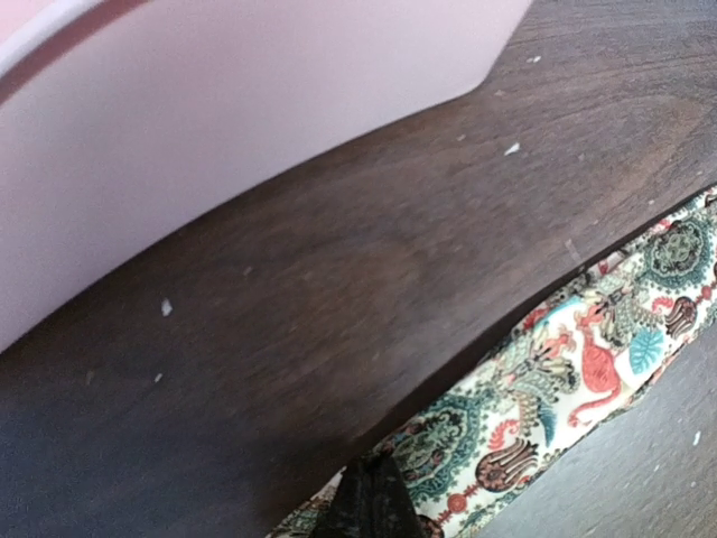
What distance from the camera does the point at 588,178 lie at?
0.369ft

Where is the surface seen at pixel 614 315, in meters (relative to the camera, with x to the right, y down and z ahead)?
(0.072, 0.010, 0.093)

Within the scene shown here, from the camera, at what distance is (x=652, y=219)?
111mm

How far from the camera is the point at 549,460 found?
0.086m

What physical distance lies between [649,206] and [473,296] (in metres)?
0.081

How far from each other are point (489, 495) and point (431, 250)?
0.071m

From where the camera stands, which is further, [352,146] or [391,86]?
[352,146]

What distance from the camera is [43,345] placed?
0.331 feet

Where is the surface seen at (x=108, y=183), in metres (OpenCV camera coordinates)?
(-0.052, -0.019, 0.061)

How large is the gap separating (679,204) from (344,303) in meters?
0.136

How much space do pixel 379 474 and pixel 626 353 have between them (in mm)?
76

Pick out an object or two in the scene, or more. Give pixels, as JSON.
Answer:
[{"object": "tie", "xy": [560, 359]}]

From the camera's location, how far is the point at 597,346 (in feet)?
0.299

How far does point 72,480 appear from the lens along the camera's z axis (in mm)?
93

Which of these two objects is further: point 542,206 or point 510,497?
point 542,206

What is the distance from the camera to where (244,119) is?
69 mm

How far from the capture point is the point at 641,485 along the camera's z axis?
0.096m

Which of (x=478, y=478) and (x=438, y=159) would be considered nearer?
(x=478, y=478)
